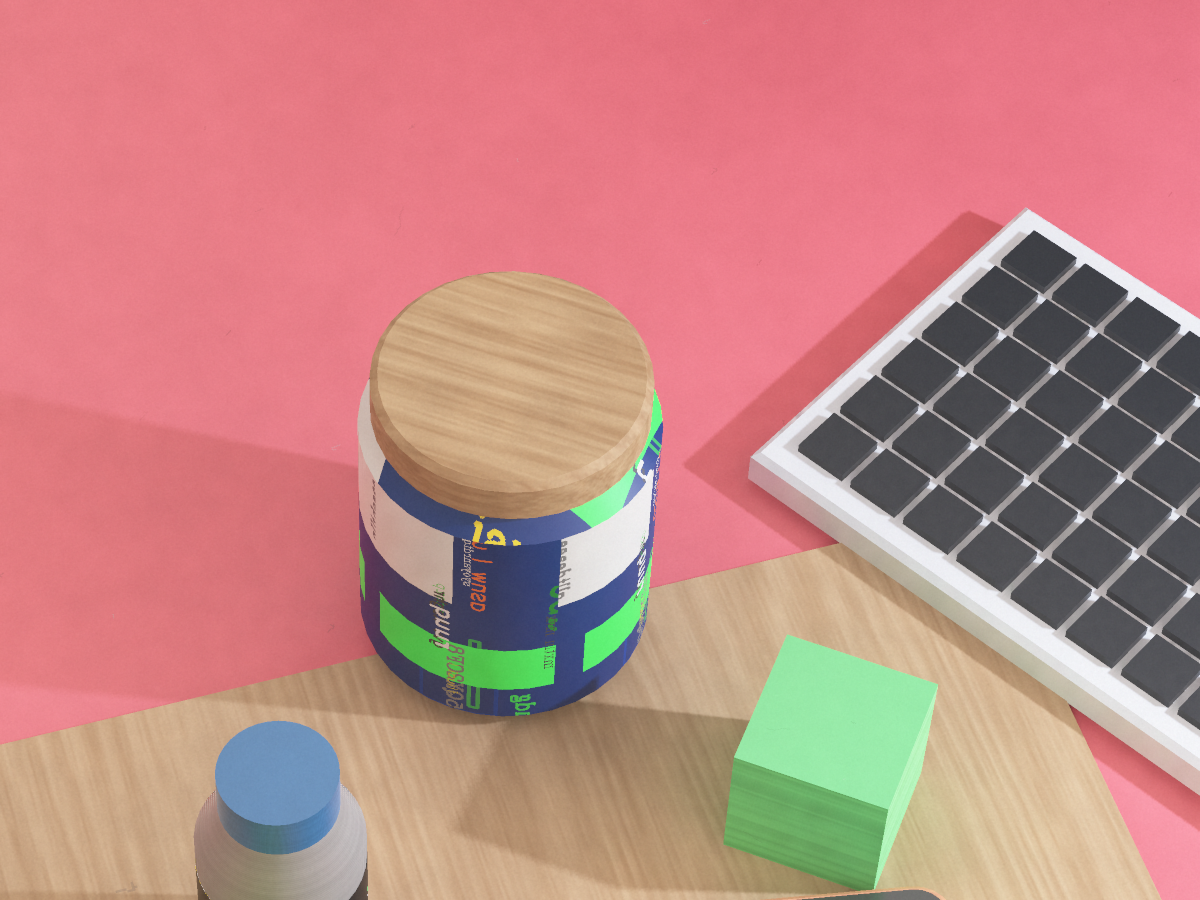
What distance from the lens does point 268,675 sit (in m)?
1.052

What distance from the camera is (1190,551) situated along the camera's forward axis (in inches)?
42.12

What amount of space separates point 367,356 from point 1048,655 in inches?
8.70

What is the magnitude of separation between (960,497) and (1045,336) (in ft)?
0.210

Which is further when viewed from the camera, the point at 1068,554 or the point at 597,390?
the point at 1068,554

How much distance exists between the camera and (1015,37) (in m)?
1.214

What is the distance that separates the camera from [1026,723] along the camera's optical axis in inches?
41.31

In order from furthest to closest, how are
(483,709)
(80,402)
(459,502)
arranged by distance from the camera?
(80,402)
(483,709)
(459,502)

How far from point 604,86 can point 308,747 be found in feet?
1.095

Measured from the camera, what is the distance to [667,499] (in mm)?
1095

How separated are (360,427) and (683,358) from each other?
0.159 m

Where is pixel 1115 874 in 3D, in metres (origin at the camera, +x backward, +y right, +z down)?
(-1.020, 0.137, 0.113)

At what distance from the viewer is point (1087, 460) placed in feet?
3.570

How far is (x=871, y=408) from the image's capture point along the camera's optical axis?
1.097m

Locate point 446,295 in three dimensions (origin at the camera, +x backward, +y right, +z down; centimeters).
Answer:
(-100.0, -4.0, -4.0)

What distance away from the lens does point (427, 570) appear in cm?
99.4

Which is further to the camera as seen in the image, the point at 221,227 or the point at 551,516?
the point at 221,227
